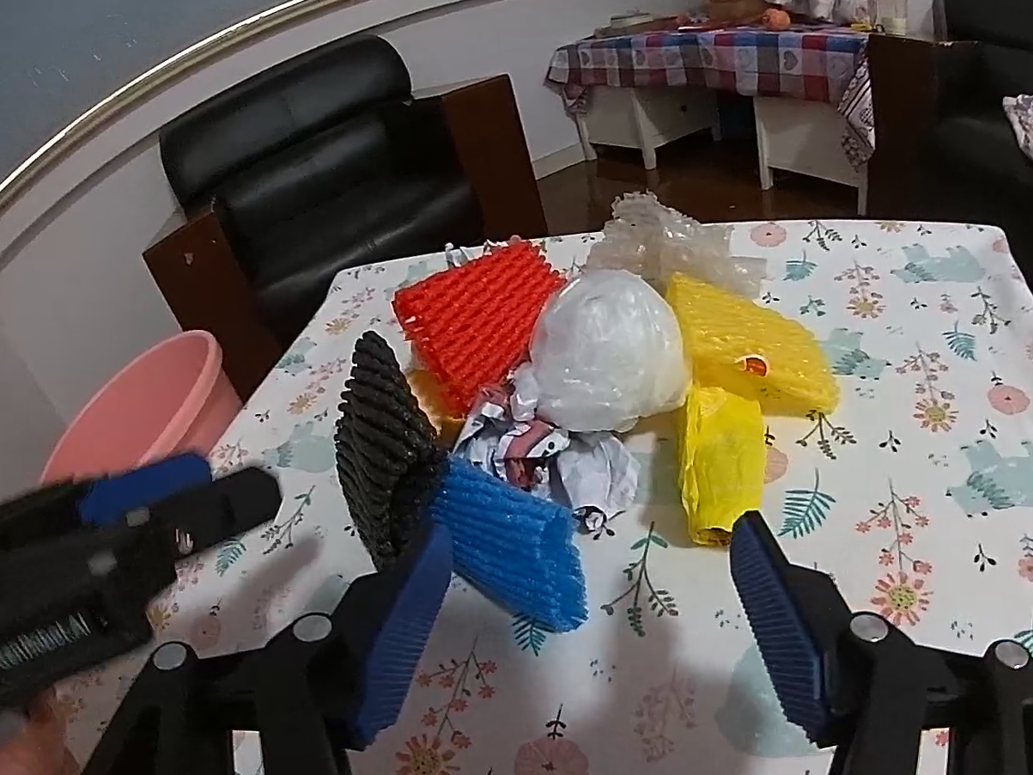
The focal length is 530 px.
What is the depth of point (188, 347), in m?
0.36
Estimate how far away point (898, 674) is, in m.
0.06
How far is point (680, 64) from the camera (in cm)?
146.6
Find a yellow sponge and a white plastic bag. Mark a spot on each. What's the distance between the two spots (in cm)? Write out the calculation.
Yellow sponge: pixel (743, 349), depth ≈ 19.6 cm
White plastic bag: pixel (610, 364), depth ≈ 18.0 cm
Gap across the image ≈ 5.2 cm
Depth gap = 19.6 - 18.0 = 1.6 cm
Straight-line distance = sqrt(gap across the image^2 + depth gap^2) = sqrt(5.2^2 + 1.6^2) = 5.4 cm
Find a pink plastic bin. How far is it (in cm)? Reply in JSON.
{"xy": [170, 399], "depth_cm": 38.1}
